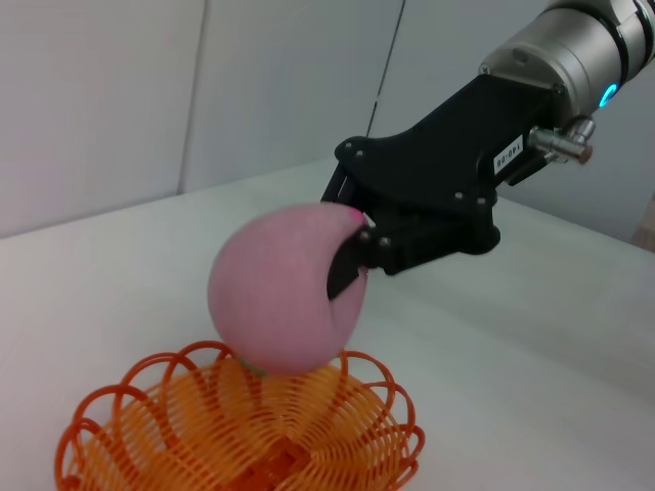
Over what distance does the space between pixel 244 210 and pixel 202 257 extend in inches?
4.66

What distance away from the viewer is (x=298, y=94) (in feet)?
2.307

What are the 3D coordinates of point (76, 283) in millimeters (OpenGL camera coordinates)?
(-161, -23, -414)

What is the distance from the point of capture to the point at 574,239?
74.6 cm

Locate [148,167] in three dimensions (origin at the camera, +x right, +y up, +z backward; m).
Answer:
(-0.150, 0.071, -0.545)

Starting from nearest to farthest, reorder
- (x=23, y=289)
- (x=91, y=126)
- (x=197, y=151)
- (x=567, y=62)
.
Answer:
(x=567, y=62), (x=23, y=289), (x=91, y=126), (x=197, y=151)

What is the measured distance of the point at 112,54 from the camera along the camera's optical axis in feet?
1.517

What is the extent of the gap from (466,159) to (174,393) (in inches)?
6.62

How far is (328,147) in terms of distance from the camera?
818 mm

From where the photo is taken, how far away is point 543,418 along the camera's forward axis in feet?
1.292

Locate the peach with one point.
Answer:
(289, 289)

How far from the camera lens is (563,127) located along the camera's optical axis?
0.946 feet

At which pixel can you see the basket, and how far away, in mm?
[247,431], 304 mm

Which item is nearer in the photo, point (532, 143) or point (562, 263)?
point (532, 143)

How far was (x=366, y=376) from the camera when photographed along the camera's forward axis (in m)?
0.391

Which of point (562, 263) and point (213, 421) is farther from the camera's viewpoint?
point (562, 263)

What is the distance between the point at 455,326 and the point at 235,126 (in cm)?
30.2

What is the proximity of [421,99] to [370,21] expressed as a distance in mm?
138

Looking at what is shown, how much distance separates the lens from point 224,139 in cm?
61.8
